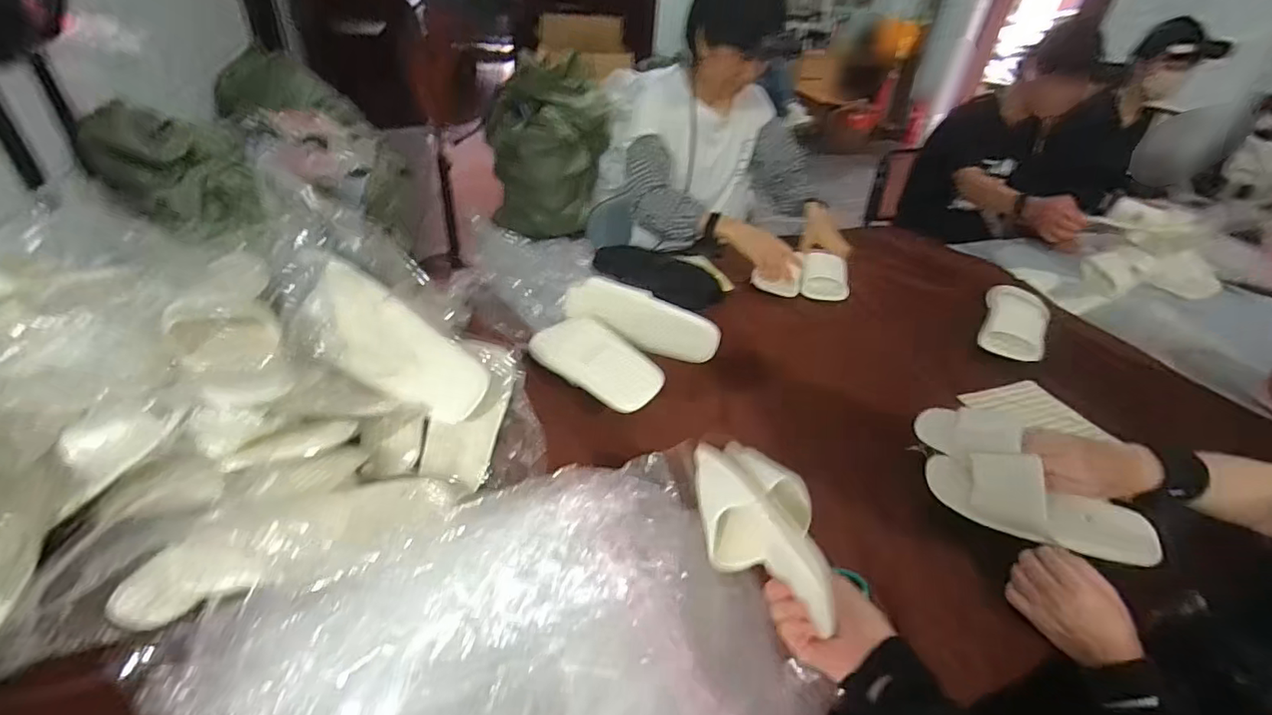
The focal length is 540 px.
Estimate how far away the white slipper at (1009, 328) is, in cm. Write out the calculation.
Edge pixels: (1022, 288), (1007, 358)
Real size parallel to the image plane ≈ 14.2 cm
Apparent size = sqrt((1022 - 1007)^2 + (358 - 288)^2) = 72 px
Depth = focal length * real size / apparent size = 540 * 14.2 / 72 = 106.5 cm
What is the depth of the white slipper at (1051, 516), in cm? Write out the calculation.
Edge pixels: (925, 463), (1160, 542)
Real size parallel to the image plane ≈ 29.6 cm
Apparent size = sqrt((1160 - 925)^2 + (542 - 463)^2) = 248 px
Depth = focal length * real size / apparent size = 540 * 29.6 / 248 = 64.5 cm
